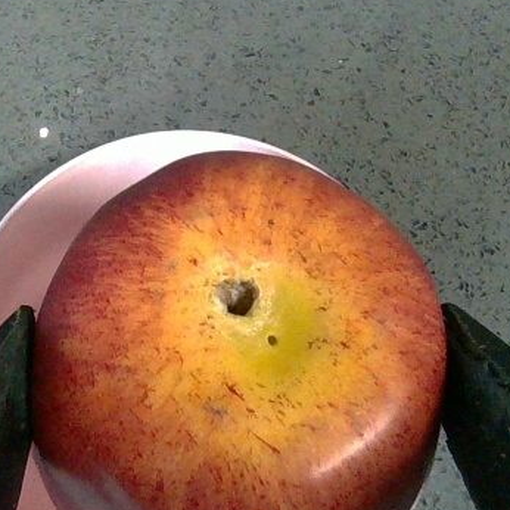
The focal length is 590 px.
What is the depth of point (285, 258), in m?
0.087
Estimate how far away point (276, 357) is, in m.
0.080
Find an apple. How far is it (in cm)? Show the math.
Location: (239, 357)
Edge pixels: (33, 350), (444, 350)
Size in the image = 444 − 33 = 411 px
Physical size ≈ 6.1 cm
Depth = focal length × physical size ÷ size in the image = 590 × 6.1 ÷ 411 = 8.8 cm
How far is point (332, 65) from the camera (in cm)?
24.3
